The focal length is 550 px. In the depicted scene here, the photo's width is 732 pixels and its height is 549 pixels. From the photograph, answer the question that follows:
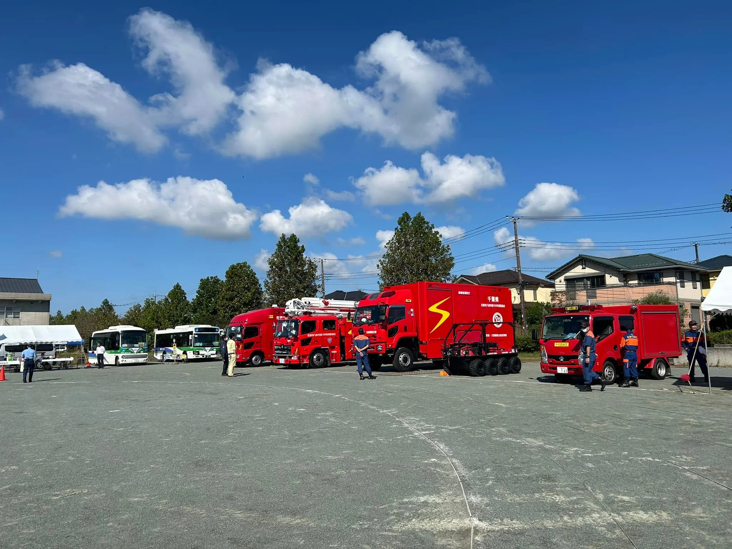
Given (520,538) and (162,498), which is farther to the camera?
(162,498)

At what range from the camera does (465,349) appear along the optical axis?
21.2 meters

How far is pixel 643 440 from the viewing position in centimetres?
852

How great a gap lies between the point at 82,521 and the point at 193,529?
1.14 meters

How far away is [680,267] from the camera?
47.2m

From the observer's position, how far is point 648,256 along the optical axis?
5178cm

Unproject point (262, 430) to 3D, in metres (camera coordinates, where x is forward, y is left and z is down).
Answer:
(9.68, 1.81, 2.74)

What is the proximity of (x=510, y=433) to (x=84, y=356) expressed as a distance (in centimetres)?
5281

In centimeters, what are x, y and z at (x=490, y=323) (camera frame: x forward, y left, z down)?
(2269, -514, 202)

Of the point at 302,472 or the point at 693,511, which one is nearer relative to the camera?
the point at 693,511

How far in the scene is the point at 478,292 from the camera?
2575cm

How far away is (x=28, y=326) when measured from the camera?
4241 cm

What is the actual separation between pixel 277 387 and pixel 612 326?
10944mm

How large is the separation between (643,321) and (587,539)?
53.4 feet

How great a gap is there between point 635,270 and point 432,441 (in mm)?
46382

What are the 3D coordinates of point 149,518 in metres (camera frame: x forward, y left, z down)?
(5.18, 2.04, 2.29)

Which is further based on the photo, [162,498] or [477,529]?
[162,498]

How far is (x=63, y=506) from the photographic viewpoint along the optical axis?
560 cm

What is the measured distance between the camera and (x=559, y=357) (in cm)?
1788

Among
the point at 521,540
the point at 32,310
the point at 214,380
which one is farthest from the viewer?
the point at 32,310

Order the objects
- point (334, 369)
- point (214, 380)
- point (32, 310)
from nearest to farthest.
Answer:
1. point (214, 380)
2. point (334, 369)
3. point (32, 310)

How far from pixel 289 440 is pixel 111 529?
402 centimetres

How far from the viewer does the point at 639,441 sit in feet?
27.6
